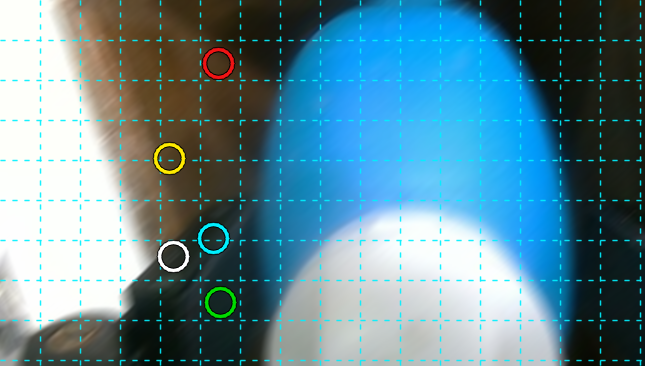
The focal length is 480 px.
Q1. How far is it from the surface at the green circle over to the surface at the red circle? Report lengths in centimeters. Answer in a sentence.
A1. The distance from the surface at the green circle to the surface at the red circle is 7.2 centimeters.

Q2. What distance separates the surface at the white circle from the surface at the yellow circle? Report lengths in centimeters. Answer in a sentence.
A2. distance from the surface at the white circle to the surface at the yellow circle is roughly 2.8 centimeters

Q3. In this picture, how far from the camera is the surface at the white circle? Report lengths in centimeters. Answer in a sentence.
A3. Along the camera's viewing axis, the surface at the white circle is 7.3 centimeters out.

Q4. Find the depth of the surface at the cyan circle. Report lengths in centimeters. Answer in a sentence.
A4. The z-distance from the camera to the surface at the cyan circle is 7.7 centimeters.

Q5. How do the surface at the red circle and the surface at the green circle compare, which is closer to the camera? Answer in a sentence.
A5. Comparing the surface at the red circle with the surface at the green circle, the nearer to the camera is the surface at the green circle.

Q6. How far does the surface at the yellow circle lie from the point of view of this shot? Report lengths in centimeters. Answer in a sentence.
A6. The surface at the yellow circle appears at a camera distance of 9.6 centimeters.

